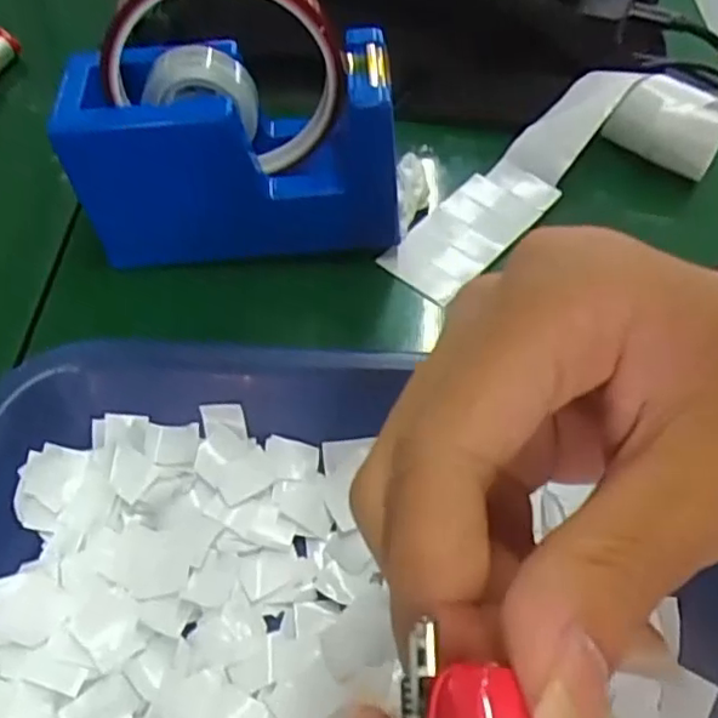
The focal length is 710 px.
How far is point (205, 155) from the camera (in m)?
0.270
